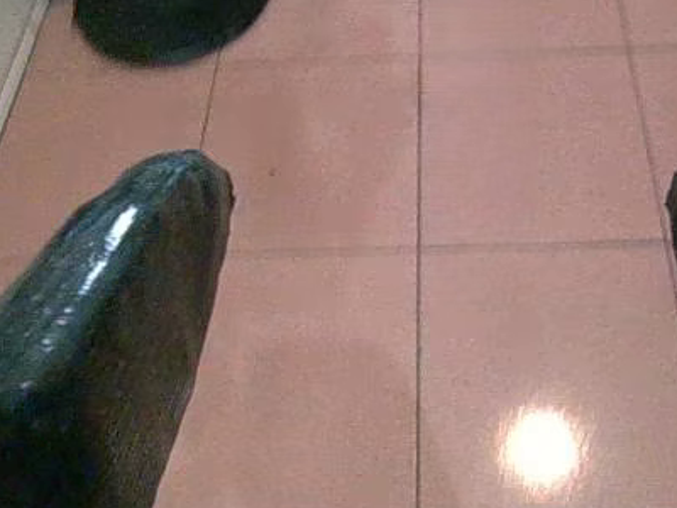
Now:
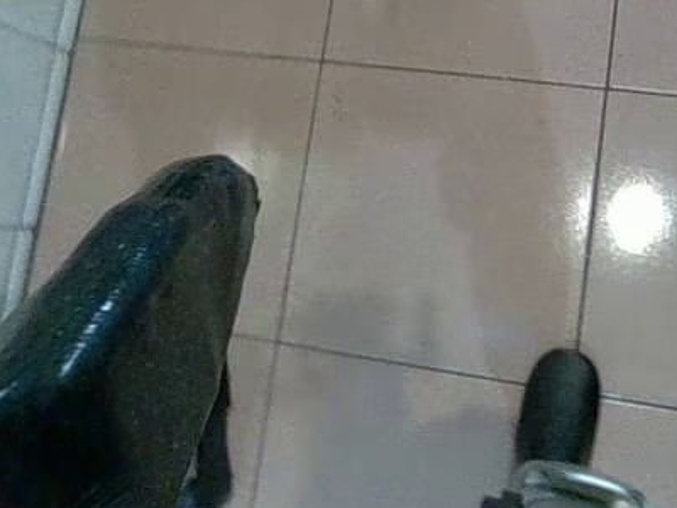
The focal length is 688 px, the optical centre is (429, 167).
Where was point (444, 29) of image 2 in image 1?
[283, 219]
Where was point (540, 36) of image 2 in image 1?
[361, 216]
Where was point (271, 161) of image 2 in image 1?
hidden
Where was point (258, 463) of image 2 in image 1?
out of view
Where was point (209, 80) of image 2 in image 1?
hidden
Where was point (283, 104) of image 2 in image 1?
hidden
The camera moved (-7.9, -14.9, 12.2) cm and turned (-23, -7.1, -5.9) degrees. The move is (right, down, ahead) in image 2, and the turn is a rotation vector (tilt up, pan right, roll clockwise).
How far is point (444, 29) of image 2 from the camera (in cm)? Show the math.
Same point in image 1: (283, 219)
Lens distortion: small
Without the rotation = (283, 219) rotated by (23, 7.1, 5.9) degrees = (376, -76)
Shift in y = -76 − 29 = -105 px
Pixels from centre = -76 − 167 = -243 px
Depth = (focal length × move down − pixels from centre × move ahead) ÷ shift = (688 × (-14.9) − (-243) × 12.2) ÷ (-105) = (-10251.2 − (-2964.6)) ÷ (-105) = -7286.6 ÷ (-105) = 69.4 cm
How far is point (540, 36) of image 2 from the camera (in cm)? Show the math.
Same point in image 1: (361, 216)
Lens distortion: small
Without the rotation = (361, 216) rotated by (23, 7.1, 5.9) degrees = (456, -72)
Shift in y = -72 − 36 = -108 px
Pixels from centre = -72 − 167 = -239 px
Depth = (focal length × move down − pixels from centre × move ahead) ÷ shift = (688 × (-14.9) − (-239) × 12.2) ÷ (-108) = (-10251.2 − (-2915.8)) ÷ (-108) = -7335.4 ÷ (-108) = 67.9 cm
